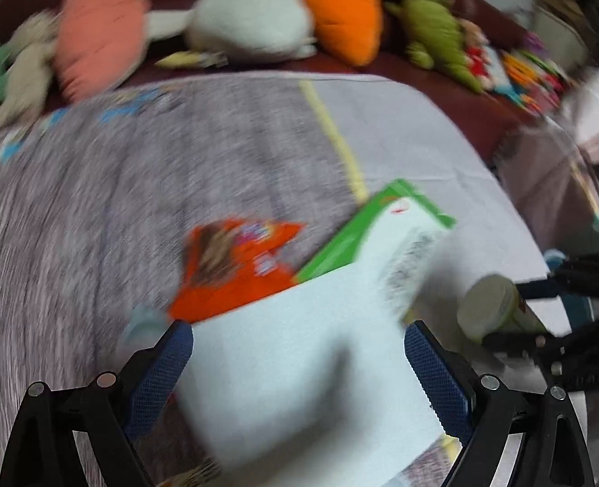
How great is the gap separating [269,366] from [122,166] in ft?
0.846

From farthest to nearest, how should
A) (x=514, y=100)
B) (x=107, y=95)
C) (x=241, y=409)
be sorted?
(x=514, y=100) → (x=107, y=95) → (x=241, y=409)

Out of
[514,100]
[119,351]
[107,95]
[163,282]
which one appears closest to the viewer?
[119,351]

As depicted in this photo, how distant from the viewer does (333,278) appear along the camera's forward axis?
16.9 centimetres

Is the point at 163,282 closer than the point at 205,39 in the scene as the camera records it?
Yes

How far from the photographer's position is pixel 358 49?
25.28 inches

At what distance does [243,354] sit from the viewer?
130mm

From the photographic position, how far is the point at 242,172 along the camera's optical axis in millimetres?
262

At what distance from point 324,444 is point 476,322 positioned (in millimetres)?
134

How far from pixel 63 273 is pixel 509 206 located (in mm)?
533

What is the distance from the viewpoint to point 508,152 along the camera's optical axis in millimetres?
555

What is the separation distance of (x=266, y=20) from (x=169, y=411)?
1.893ft

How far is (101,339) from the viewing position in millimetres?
160

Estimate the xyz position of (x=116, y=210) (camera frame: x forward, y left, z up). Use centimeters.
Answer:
(22.0, 17.1, 3.1)

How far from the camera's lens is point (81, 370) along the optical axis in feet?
0.468

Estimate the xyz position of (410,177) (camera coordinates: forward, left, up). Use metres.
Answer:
(0.296, -0.128, 0.076)

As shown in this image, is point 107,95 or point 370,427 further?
point 107,95

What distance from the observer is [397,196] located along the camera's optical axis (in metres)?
0.233

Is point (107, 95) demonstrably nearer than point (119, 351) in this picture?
No

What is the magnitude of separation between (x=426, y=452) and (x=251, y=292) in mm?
177

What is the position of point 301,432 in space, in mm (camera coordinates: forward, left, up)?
(118, -1, -96)

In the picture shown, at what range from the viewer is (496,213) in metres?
0.297

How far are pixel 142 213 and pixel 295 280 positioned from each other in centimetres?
16.0
